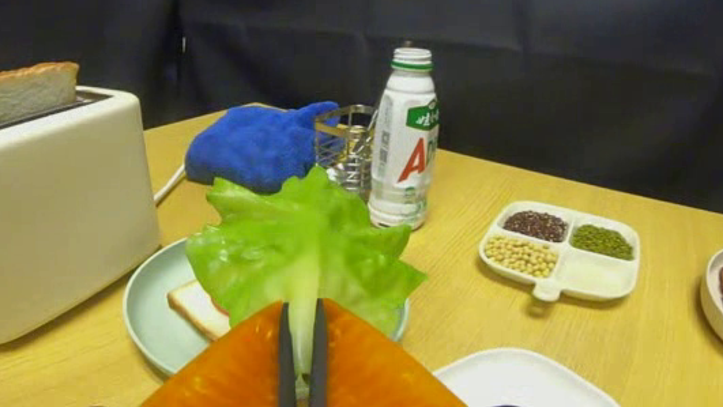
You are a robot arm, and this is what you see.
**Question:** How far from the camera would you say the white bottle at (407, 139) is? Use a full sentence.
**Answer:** The z-distance from the camera to the white bottle at (407, 139) is 43.4 centimetres.

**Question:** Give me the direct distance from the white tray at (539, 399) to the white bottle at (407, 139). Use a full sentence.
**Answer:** The white tray at (539, 399) and the white bottle at (407, 139) are 29.7 centimetres apart.

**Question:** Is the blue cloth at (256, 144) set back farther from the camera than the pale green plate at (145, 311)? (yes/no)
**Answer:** yes

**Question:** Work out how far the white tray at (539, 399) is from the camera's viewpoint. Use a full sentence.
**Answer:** The estimated depth of the white tray at (539, 399) from the camera is 26.1 centimetres.

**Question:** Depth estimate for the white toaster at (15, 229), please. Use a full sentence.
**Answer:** Measured from the camera, the white toaster at (15, 229) is 23.5 centimetres away.

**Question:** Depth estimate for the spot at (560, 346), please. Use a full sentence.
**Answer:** The z-distance from the camera to the spot at (560, 346) is 31.8 centimetres.

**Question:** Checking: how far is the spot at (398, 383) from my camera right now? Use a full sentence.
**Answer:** The depth of the spot at (398, 383) is 10.3 centimetres.

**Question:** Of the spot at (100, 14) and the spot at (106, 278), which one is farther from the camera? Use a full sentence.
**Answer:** Of the pair the spot at (106, 278) and the spot at (100, 14), the one farther out is the spot at (100, 14).

